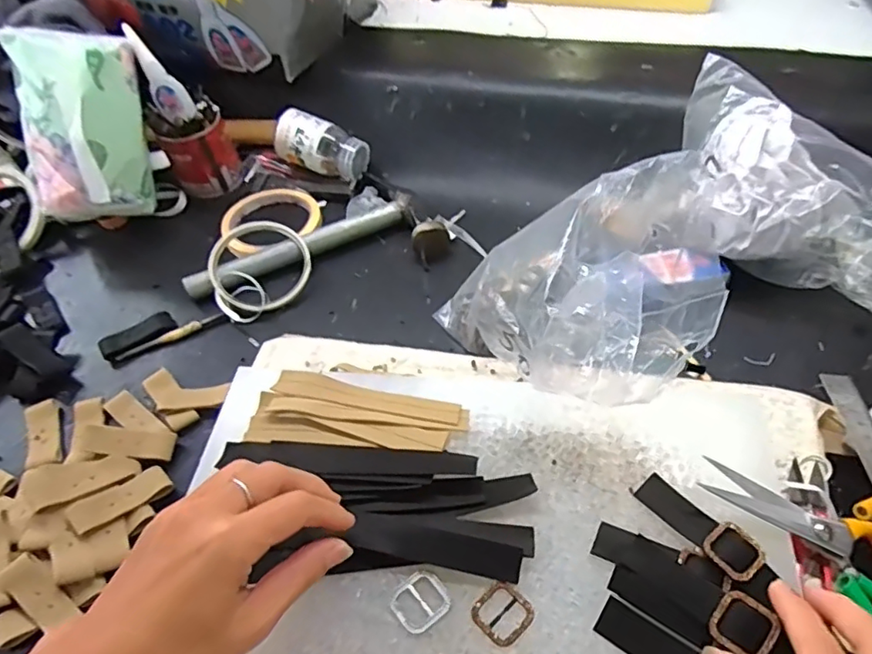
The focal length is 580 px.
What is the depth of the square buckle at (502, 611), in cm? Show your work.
Opposite edges: (482, 593), (523, 634)
True size across the line of sight ≈ 3.1 cm
Size in pixels = √((523 - 482)² + (634 - 593)²) = 58 px
Distance from the camera = focal length · true size / size in pixels = 580 · 3.1 / 58 = 31.0 cm
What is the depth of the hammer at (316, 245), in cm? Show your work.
Opposite edges: (185, 291), (409, 208)
True size across the line of sight ≈ 21.6 cm
Size in pixels = √((409 - 185)² + (291 - 208)²) = 239 px
Distance from the camera = focal length · true size / size in pixels = 580 · 21.6 / 239 = 52.4 cm
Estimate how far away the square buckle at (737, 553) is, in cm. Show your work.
Opposite edges: (711, 530), (757, 575)
True size across the line of sight ≈ 3.5 cm
Size in pixels = √((757 - 711)² + (575 - 530)²) = 64 px
Distance from the camera = focal length · true size / size in pixels = 580 · 3.5 / 64 = 31.7 cm
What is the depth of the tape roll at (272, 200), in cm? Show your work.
Opposite edges: (220, 234), (317, 200)
True size across the line of sight ≈ 10.1 cm
Size in pixels = √((317 - 220)² + (234 - 200)²) = 103 px
Distance from the camera = focal length · true size / size in pixels = 580 · 10.1 / 103 = 56.9 cm
